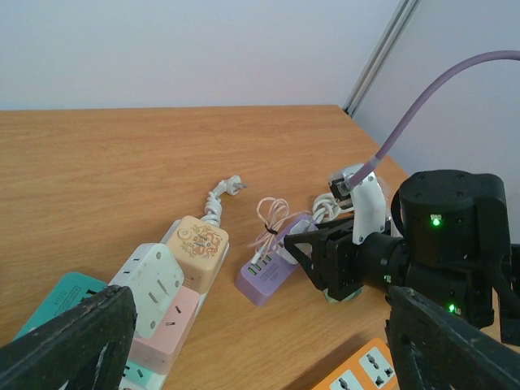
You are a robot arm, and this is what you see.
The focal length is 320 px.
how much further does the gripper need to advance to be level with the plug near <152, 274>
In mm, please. 124
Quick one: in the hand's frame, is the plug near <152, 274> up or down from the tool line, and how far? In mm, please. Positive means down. 94
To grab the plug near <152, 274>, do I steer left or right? left
